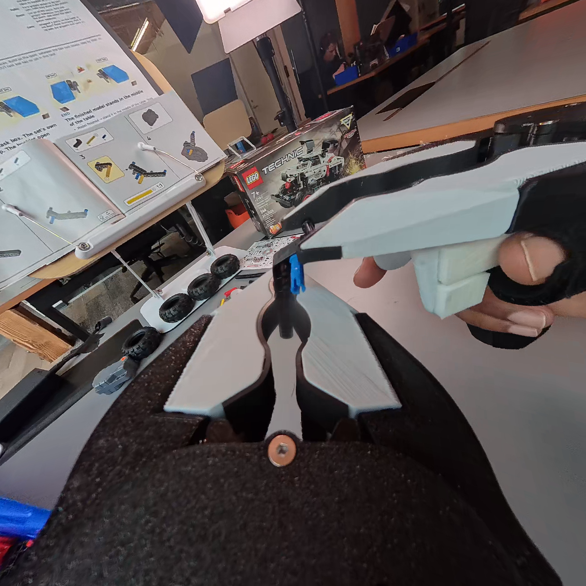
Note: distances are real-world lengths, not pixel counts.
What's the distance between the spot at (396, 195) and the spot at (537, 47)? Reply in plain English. Straight-line distance, the spot at (396, 195) to the spot at (537, 47): 110.7 centimeters.
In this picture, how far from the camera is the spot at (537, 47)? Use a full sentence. From where the picture was taken, the spot at (537, 47) is about 68.9 centimeters away.
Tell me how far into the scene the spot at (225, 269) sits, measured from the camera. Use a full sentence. Measured from the camera, the spot at (225, 269) is 44.0 centimeters away.
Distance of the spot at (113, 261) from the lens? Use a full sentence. The camera is separated from the spot at (113, 261) by 148.3 centimeters.
